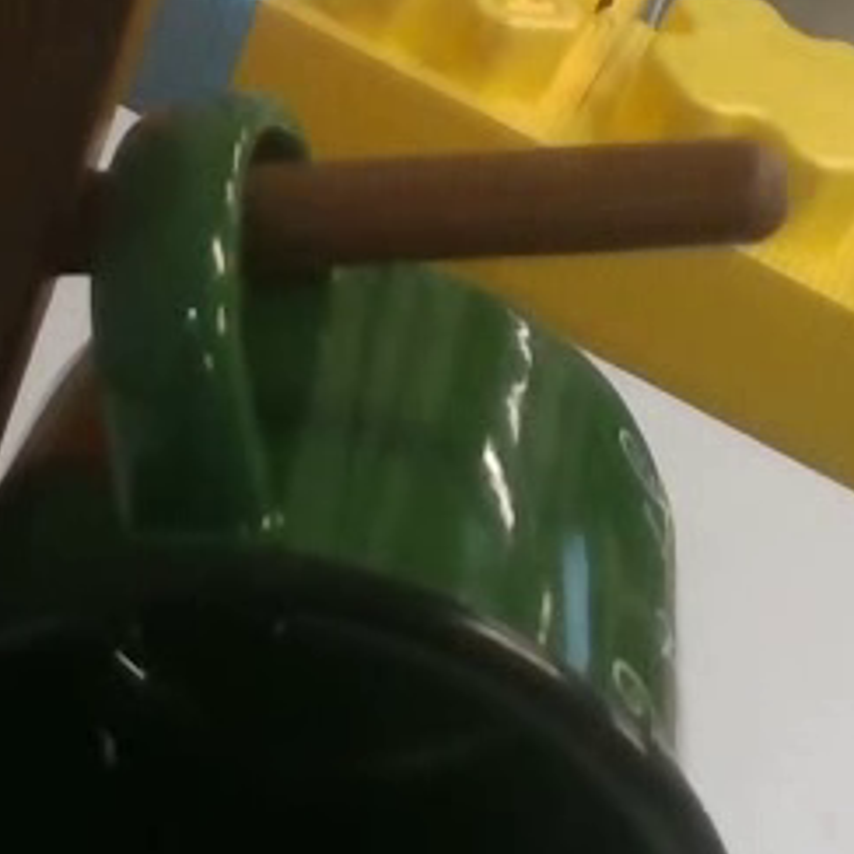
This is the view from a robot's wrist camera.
If the robot was trying to centre the green handle, did its aim overshoot to the right?
A: yes
B: no
Answer:
A
Stitching this image onto the right end of a panorama, would the green handle sit nearer the stitch line than the far edge?
A: no
B: yes
Answer:
B
